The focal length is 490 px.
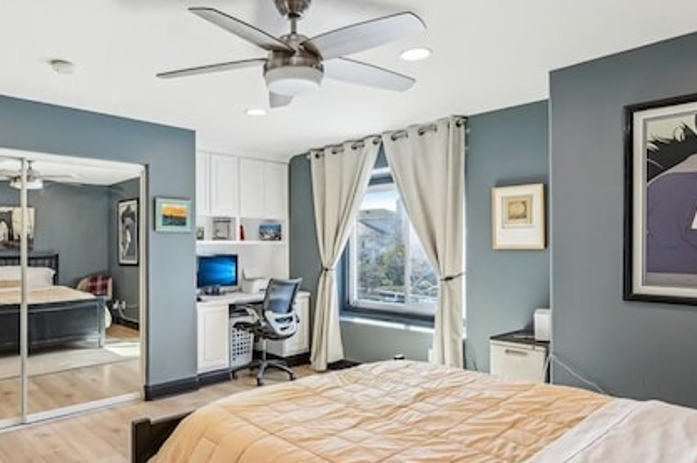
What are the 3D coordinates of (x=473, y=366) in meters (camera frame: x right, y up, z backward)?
(1.04, -1.16, -4.31)

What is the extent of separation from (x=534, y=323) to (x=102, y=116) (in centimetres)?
378

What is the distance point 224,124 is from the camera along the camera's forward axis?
4.27m

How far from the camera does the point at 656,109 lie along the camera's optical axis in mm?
2907

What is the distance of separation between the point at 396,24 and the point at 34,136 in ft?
9.82

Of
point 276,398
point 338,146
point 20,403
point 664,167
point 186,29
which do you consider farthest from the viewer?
point 338,146

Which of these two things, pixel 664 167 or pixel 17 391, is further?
pixel 17 391

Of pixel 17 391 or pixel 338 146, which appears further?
pixel 338 146

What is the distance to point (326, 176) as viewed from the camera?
5282 millimetres

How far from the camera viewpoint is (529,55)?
301 centimetres

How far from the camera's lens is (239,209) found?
529 cm

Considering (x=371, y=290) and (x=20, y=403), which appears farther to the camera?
(x=371, y=290)

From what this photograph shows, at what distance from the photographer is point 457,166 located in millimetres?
4299

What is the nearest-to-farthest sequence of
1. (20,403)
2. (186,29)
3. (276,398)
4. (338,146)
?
(276,398) < (186,29) < (20,403) < (338,146)

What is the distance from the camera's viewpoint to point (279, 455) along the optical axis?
147cm

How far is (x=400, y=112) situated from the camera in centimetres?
412

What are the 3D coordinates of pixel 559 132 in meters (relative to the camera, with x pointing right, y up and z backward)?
(1.28, 0.61, -3.26)

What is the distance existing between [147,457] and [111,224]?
263 centimetres

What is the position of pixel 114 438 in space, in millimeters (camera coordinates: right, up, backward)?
(-1652, -1462, -3208)

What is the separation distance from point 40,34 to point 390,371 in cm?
249

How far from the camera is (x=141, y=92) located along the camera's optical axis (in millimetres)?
3338

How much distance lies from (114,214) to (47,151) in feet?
2.38

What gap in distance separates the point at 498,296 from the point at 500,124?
1.40m
